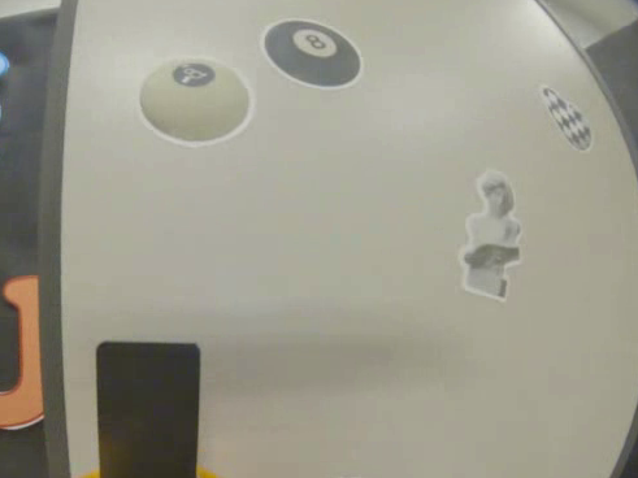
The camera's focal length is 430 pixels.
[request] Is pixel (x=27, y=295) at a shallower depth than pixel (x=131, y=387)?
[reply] No.
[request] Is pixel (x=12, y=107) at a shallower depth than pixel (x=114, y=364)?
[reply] No.
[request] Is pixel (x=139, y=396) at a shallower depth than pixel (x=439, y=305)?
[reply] Yes.
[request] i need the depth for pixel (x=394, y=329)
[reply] Roughly 0.18 m.
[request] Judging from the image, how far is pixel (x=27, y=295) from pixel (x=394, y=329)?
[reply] Roughly 0.65 m.
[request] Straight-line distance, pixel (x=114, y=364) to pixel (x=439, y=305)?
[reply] Roughly 0.14 m.
